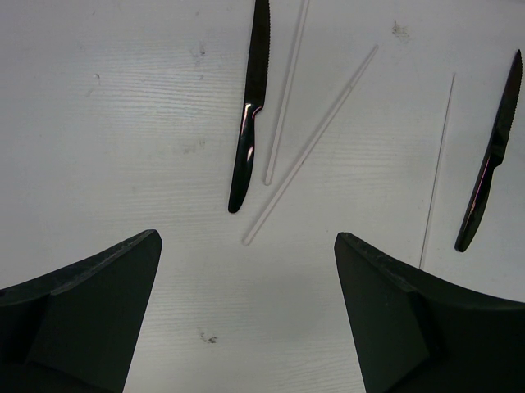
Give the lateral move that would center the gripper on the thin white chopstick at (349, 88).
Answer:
9.1 centimeters right.
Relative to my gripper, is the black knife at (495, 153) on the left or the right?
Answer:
Right.
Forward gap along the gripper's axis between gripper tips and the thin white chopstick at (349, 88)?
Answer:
20.0 centimeters.
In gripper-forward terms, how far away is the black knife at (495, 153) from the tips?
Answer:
16.9 centimeters.
